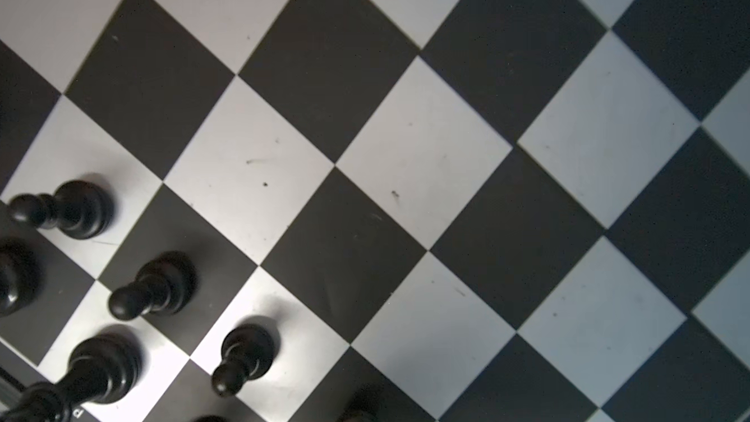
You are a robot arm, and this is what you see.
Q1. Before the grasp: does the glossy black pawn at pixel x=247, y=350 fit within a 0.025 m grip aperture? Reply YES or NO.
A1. YES

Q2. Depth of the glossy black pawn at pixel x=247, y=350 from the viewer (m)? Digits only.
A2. 0.108

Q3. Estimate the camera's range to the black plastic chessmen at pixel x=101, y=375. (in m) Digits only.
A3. 0.108

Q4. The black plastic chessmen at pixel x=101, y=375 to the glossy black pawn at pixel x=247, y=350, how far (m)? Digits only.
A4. 0.042

